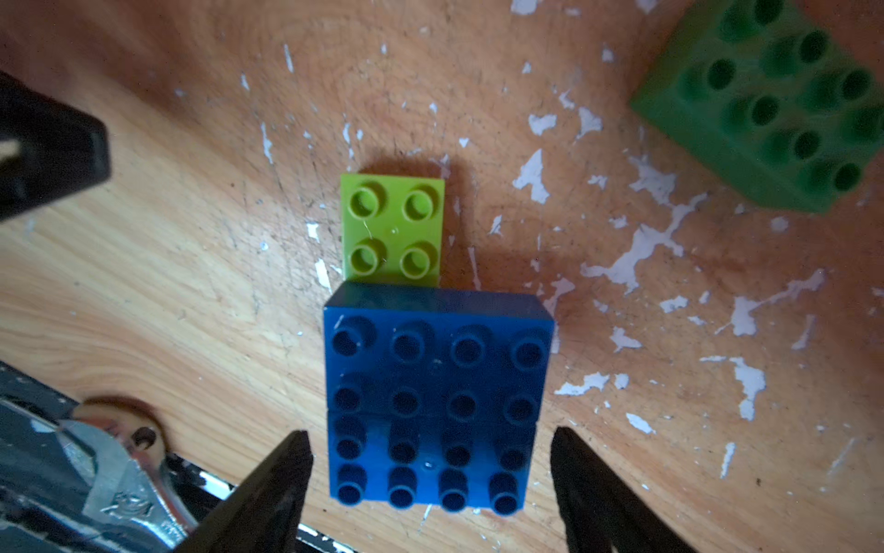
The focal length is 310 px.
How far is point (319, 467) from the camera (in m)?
0.15
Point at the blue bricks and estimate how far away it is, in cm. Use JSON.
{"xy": [437, 398], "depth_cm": 9.6}
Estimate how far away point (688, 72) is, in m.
0.09
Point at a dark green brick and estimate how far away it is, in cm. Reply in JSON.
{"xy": [774, 101], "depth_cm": 8.5}
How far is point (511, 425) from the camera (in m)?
0.10
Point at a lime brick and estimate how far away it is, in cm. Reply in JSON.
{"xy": [392, 224], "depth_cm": 10.1}
